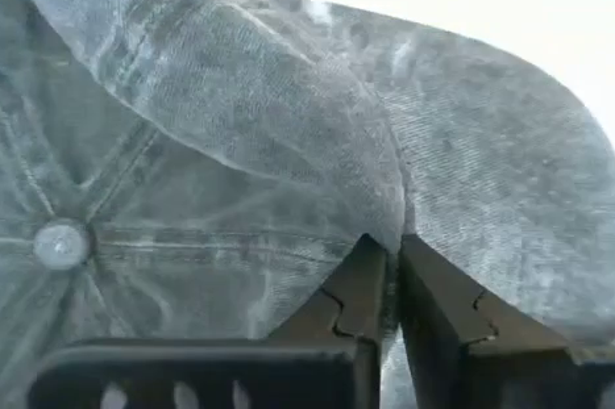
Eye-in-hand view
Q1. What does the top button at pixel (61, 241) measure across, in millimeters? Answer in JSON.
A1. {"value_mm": 17}

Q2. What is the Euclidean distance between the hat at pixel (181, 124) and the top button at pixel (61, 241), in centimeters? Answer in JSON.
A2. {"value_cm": 5.3}

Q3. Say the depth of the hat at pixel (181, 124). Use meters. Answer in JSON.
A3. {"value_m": 0.120}

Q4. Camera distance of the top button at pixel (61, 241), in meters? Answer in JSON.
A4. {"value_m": 0.127}

